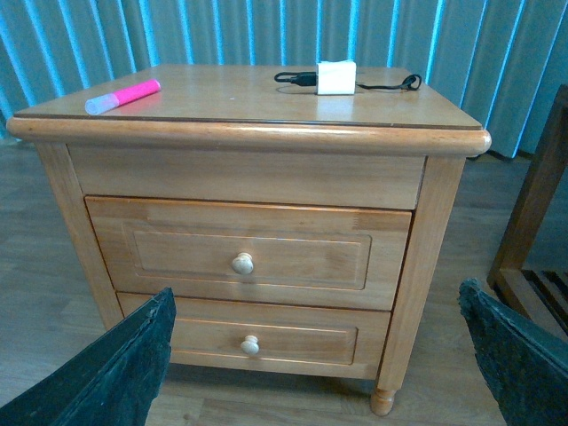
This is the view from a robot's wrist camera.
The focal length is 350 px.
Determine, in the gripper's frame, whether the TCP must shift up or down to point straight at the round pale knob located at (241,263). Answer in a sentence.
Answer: In the gripper's own frame, pointing straight at the round pale knob located at (241,263) requires the gripper to move down.
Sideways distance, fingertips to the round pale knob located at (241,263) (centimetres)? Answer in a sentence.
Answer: With respect to the gripper tips, the lateral displacement of the round pale knob located at (241,263) is 5.9 centimetres to the left.
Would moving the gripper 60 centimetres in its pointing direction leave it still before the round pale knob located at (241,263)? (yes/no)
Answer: no
